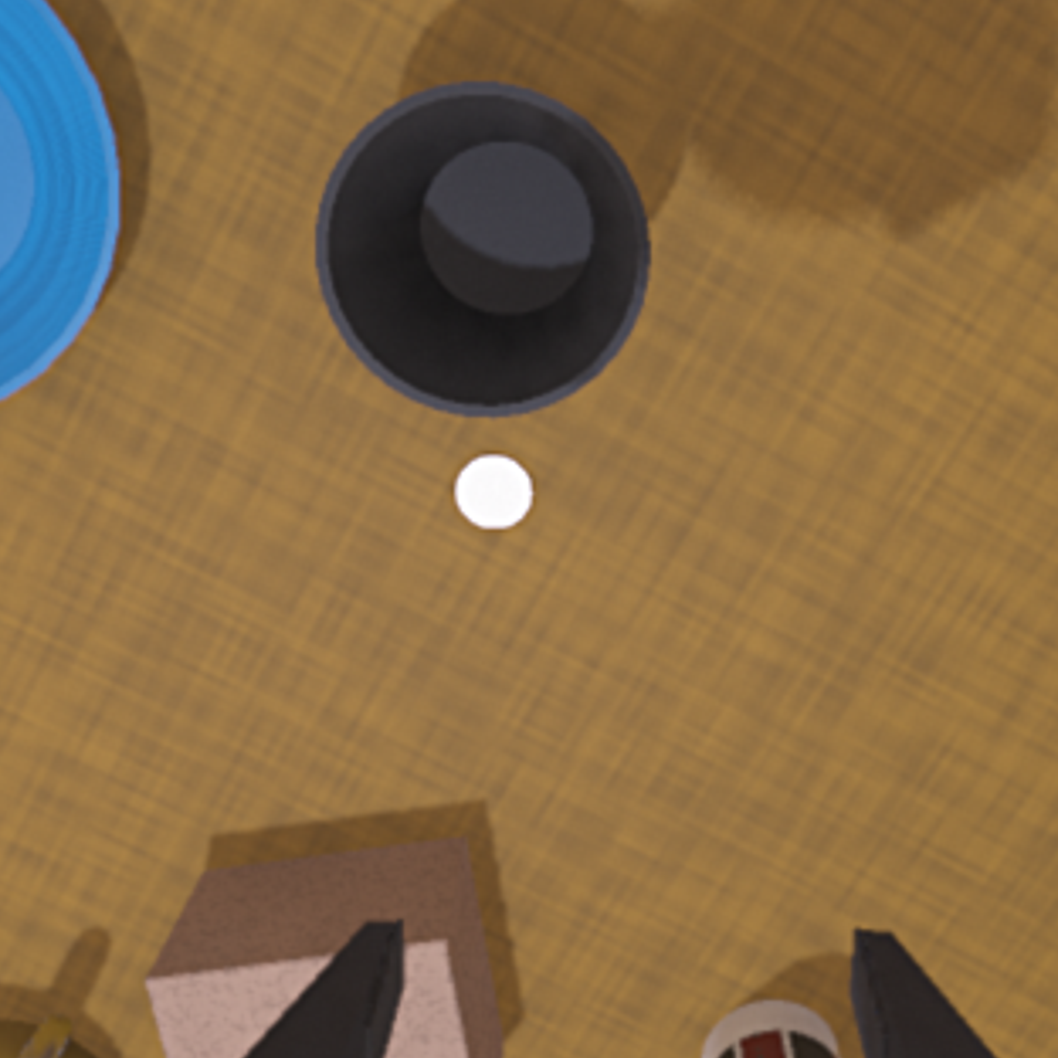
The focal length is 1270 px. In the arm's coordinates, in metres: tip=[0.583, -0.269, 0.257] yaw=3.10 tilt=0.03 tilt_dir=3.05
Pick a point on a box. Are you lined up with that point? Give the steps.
Box: pixel (293, 927)
Going straight down, the gripper lands at: (616, 491)
Offset right in the picture ≈ -0.098 m
Offset up in the picture ≈ -0.130 m
Picture right, in the arm's axes = (cos(yaw), sin(yaw)) = (cos(3.10), sin(3.10)) = (-0.999, 0.042)
Picture up, in the arm's axes = (-sin(yaw), cos(yaw)) = (-0.042, -0.999)
Move = offset right · picture right + offset up · picture up = -0.098 · (-0.999, 0.042) + (-0.130) · (-0.042, -0.999) = (0.103, 0.126) m
New position = tip + move = (0.583, -0.269) + (0.103, 0.126) = (0.686, -0.143) m
Distance to move = √(0.103² + 0.126²) = 0.163 m
Lined up (within 0.02 m)? 0.163 ≥ 0.02, so no
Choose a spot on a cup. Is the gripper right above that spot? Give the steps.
Cup: pixel (483, 249)
Going straight down, the gripper lands at: (616, 491)
Offset right in the picture ≈ -0.041 m
Offset up in the picture ≈ 0.076 m
Picture right, in the arm's axes = (cos(yaw), sin(yaw)) = (cos(3.10), sin(3.10)) = (-0.999, 0.042)
Picture up, in the arm's axes = (-sin(yaw), cos(yaw)) = (-0.042, -0.999)
Move = offset right · picture right + offset up · picture up = -0.041 · (-0.999, 0.042) + 0.076 · (-0.042, -0.999) = (0.038, -0.078) m
New position = tip + move = (0.583, -0.269) + (0.038, -0.078) = (0.621, -0.347) m
Distance to move = √(0.038² + (-0.078)²) = 0.087 m
Lined up (within 0.02 m)? 0.087 ≥ 0.02, so no
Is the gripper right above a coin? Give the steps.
Coin: pixel (493, 490)
Going straight down, the gripper lands at: (616, 491)
Offset right in the picture ≈ -0.039 m
Offset up in the picture ≈ 0.000 m
Picture right, in the arm's axes = (cos(yaw), sin(yaw)) = (cos(3.10), sin(3.10)) = (-0.999, 0.042)
Picture up, in the arm's axes = (-sin(yaw), cos(yaw)) = (-0.042, -0.999)
Move = offset right · picture right + offset up · picture up = -0.039 · (-0.999, 0.042) + 0.000 · (-0.042, -0.999) = (0.039, -0.002) m
New position = tip + move = (0.583, -0.269) + (0.039, -0.002) = (0.622, -0.271) m
Distance to move = √(0.039² + (-0.002)²) = 0.039 m
Lined up (within 0.02 m)? 0.039 ≥ 0.02, so no
